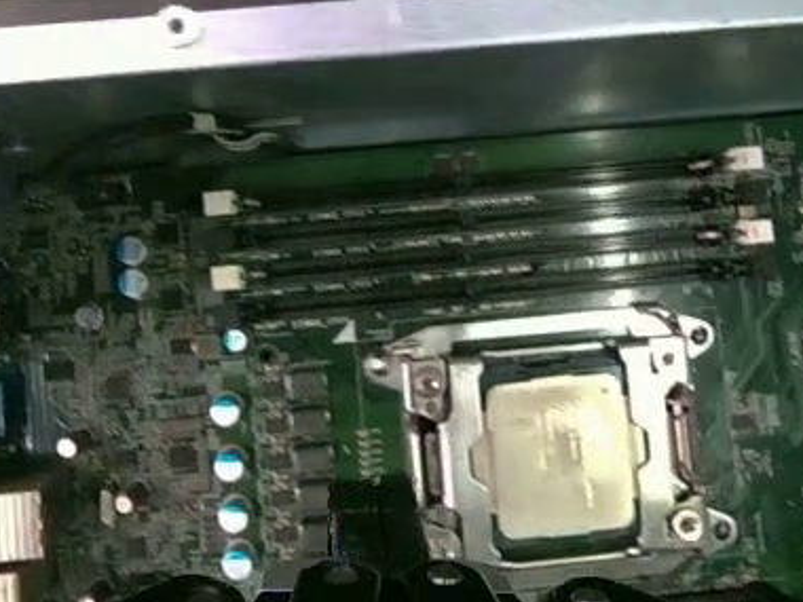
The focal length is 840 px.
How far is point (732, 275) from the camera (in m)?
0.239
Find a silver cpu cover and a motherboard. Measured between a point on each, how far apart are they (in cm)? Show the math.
Silver cpu cover: at (550, 423), depth ~ 23.3 cm
Motherboard: at (681, 360), depth ~ 24.0 cm
Offset across the image ~ 4.3 cm
Depth offset = 24.0 - 23.3 = 0.7 cm
Straight-line distance = sqrt(offset across the image**2 + depth offset**2) = sqrt(4.3**2 + 0.7**2) = 4.4 cm
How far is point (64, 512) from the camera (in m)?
0.233
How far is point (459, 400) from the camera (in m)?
0.233
